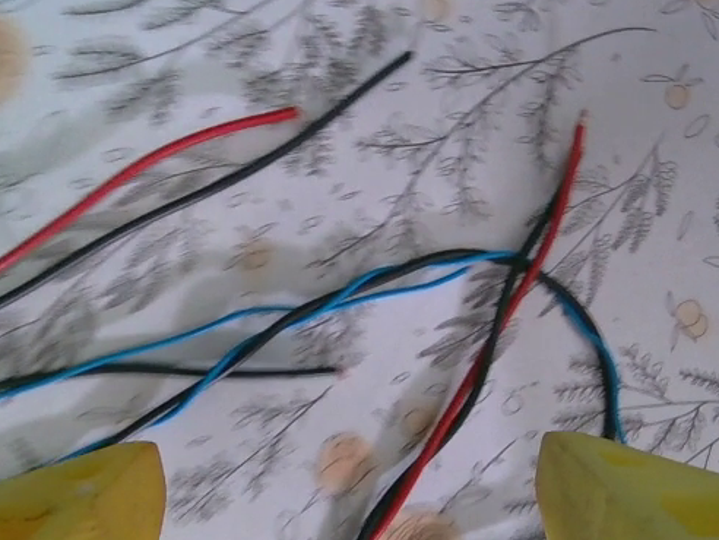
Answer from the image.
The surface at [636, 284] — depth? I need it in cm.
19.2
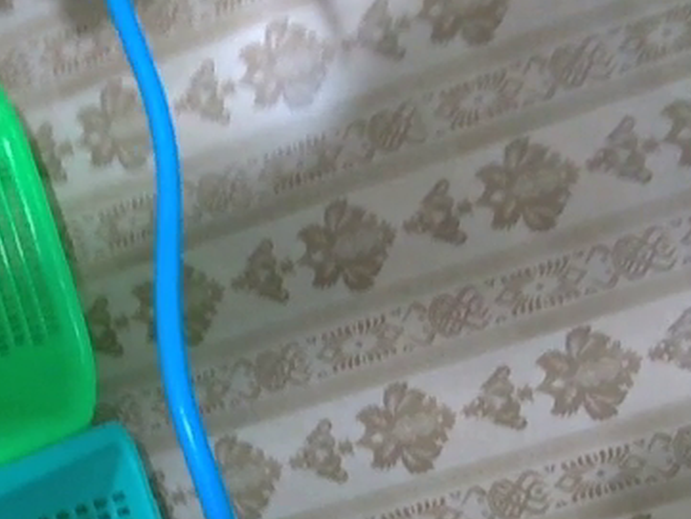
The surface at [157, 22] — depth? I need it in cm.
57.1
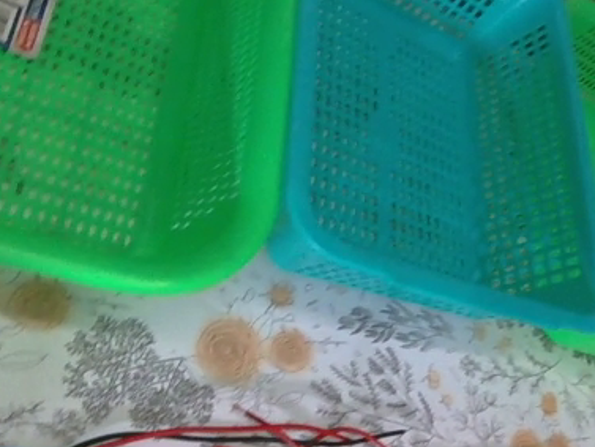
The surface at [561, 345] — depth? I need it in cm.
52.1
